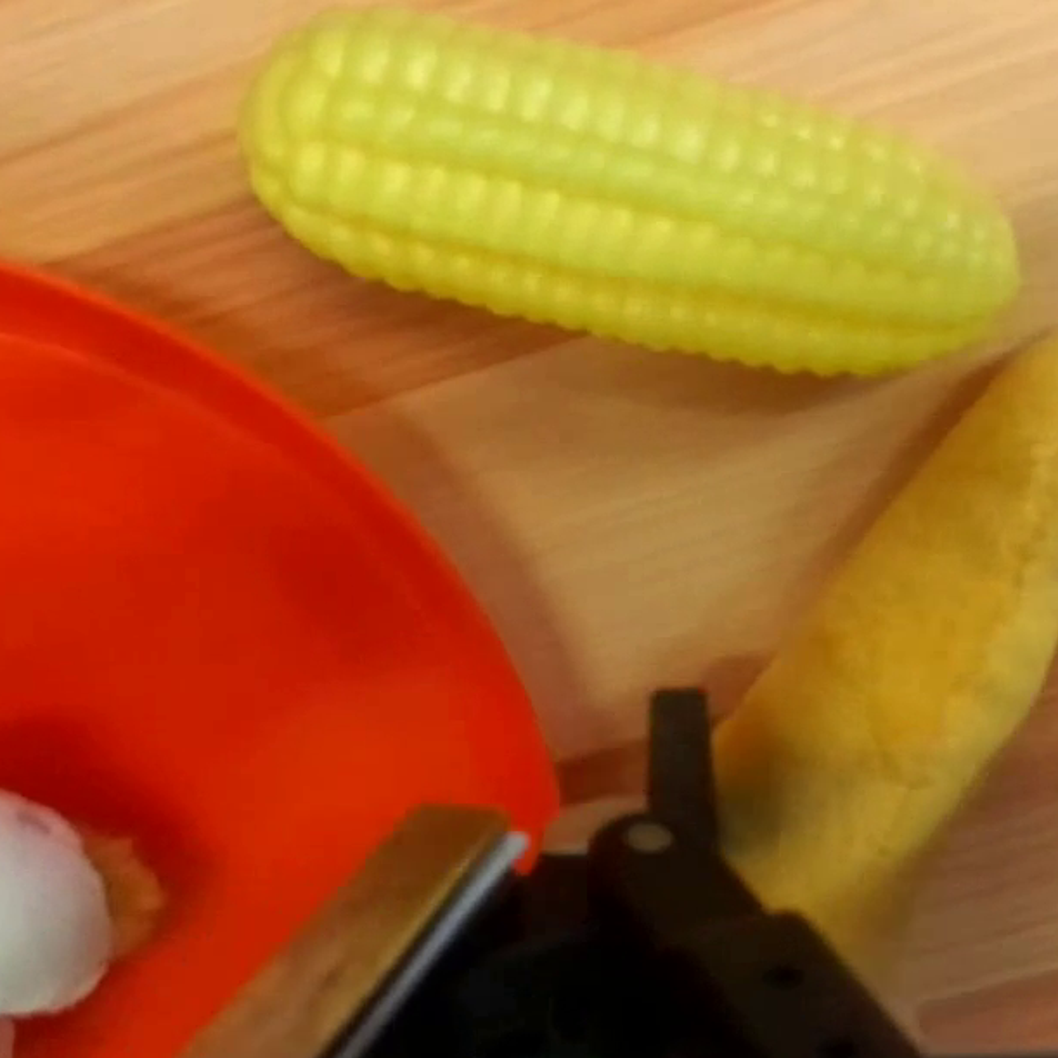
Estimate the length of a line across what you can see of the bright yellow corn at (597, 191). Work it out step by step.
Actual span ≈ 9.1 cm
Endpoints: (244, 110), (1017, 288)
Span in the image = √((1017 − 244)² + (288 − 110)²) = 793 px
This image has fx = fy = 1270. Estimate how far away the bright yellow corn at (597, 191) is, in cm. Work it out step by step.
Depth = focal length × actual span ÷ span in the image = 1270 × 9.1 ÷ 793 = 14.6 cm
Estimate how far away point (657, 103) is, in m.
0.14
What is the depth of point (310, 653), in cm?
18.6
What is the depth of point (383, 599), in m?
0.18
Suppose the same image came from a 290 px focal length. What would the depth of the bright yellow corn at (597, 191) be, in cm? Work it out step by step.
Depth = focal length × actual span ÷ span in the image = 290 × 9.1 ÷ 793 = 3.3 cm
